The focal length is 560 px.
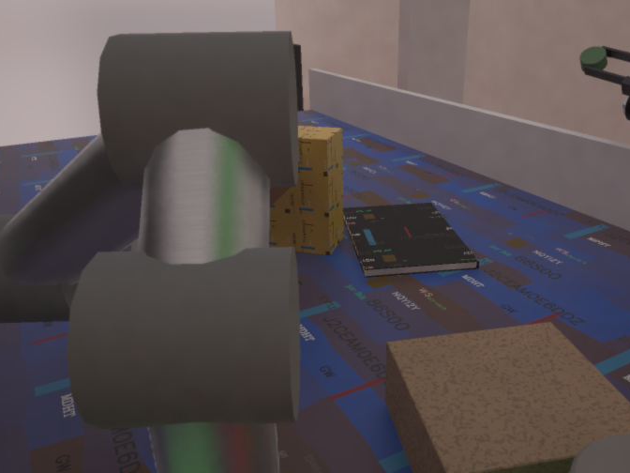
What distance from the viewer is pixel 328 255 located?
0.73m

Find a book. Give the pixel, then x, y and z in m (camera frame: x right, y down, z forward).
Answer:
[405,240], at (0.121, 0.005, 0.739)

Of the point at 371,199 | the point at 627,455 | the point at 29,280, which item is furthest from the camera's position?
the point at 371,199

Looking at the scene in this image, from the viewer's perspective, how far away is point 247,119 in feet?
0.86

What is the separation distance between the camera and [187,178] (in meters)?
0.26

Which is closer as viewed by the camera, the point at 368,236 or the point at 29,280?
the point at 29,280

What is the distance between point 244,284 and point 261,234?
1.57 inches

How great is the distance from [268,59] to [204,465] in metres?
0.19

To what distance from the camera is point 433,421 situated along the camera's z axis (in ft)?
1.18

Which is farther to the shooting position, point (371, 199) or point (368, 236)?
point (371, 199)

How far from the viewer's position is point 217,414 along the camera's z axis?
0.23m

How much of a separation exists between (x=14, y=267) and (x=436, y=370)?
300mm

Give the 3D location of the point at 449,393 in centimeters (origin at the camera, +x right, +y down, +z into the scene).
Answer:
(9.3, 10.9, 38.2)

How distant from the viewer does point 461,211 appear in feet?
2.81

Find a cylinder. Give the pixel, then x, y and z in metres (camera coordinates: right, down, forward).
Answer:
[593,57], at (0.411, -0.263, 0.803)

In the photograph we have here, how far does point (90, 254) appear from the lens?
35.7 cm

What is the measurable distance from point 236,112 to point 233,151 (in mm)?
18

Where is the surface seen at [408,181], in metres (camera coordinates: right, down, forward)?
(0.169, -0.099, 0.999)

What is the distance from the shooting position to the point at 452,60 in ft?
8.89
